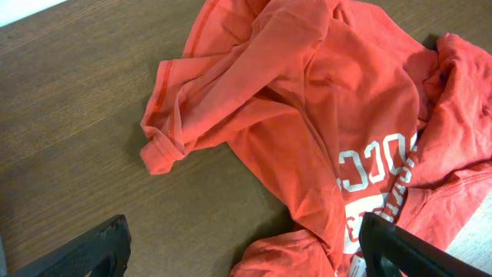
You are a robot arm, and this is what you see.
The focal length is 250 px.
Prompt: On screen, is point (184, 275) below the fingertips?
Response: yes

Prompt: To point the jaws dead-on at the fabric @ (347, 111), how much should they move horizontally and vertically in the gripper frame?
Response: 13 cm to the right, 4 cm down

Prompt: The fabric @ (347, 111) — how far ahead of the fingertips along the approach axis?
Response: approximately 23 cm

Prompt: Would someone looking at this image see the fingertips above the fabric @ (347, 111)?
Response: no

